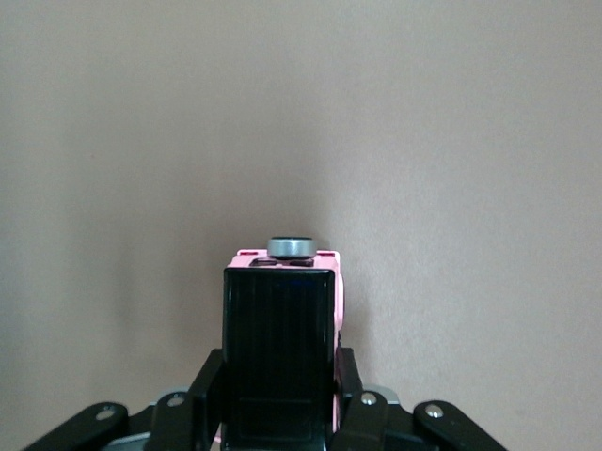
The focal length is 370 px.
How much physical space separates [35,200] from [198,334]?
11.0 cm

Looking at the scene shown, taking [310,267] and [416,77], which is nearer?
[310,267]

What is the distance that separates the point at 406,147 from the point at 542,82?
77 mm

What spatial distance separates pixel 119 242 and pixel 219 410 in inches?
3.94

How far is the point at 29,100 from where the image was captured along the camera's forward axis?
0.189 metres

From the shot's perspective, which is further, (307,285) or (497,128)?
(497,128)

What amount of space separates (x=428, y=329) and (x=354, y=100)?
12.2 cm

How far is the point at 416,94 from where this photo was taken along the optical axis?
18.5 centimetres

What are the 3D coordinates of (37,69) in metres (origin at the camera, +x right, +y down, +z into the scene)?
(-0.140, -0.084, 0.189)

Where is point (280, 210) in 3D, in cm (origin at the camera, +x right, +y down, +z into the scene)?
(-1.2, -0.9, 18.6)

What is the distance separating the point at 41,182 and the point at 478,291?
0.231 m

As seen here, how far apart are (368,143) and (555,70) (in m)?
0.102

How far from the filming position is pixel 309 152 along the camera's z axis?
186 millimetres

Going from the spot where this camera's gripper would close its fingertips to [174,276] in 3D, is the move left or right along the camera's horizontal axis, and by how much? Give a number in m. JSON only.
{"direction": "left", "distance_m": 0.056}

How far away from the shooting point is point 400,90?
0.186m

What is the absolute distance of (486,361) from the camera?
182 millimetres

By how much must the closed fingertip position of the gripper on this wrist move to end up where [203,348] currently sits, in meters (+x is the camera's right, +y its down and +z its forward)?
(-0.041, -0.002, 0.020)

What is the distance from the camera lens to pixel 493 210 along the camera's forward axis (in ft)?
0.602

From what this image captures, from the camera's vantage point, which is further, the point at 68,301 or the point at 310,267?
the point at 68,301

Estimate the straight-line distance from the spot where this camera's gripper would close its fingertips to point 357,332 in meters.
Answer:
0.044

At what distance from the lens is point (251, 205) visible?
0.186m

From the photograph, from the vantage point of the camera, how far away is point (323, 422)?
136 mm

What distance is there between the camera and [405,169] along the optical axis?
0.185 meters

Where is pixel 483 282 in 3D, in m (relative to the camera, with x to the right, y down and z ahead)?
(0.091, 0.027, 0.183)

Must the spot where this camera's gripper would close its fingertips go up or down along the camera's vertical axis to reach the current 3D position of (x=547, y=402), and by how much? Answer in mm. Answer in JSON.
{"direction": "down", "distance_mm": 24}
